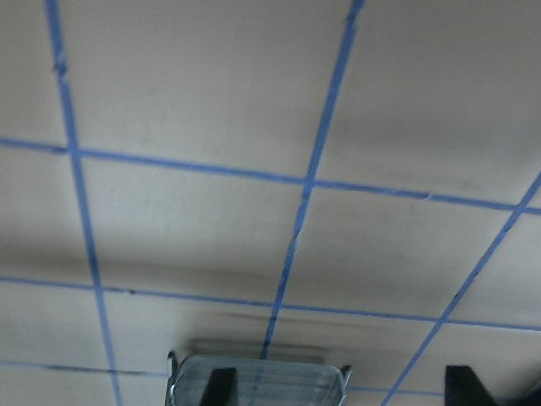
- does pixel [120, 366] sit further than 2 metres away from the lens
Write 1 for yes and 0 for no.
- 0
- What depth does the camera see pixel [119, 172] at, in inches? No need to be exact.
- 22 inches
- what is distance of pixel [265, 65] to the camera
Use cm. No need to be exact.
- 45 centimetres
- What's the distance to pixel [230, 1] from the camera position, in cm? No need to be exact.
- 41 centimetres
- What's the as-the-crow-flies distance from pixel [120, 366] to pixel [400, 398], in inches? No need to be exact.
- 19 inches
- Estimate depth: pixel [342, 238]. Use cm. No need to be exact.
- 61 centimetres
